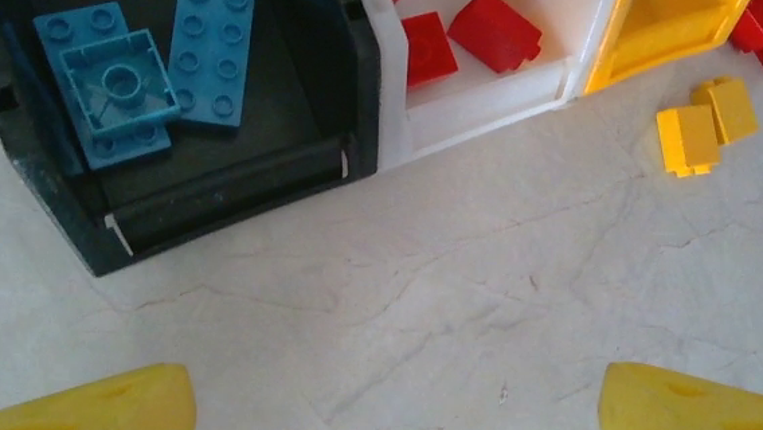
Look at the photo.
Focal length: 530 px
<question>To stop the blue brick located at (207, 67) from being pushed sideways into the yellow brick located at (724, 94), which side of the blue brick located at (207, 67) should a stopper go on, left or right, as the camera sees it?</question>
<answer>Right.</answer>
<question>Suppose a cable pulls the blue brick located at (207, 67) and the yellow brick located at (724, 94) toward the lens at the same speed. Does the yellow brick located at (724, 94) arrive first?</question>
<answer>No.</answer>
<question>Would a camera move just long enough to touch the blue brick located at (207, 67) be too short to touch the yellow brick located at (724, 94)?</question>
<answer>Yes.</answer>
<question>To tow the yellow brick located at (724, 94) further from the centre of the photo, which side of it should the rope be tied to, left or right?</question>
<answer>Right.</answer>
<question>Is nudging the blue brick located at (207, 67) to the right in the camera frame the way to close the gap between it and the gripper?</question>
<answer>Yes.</answer>
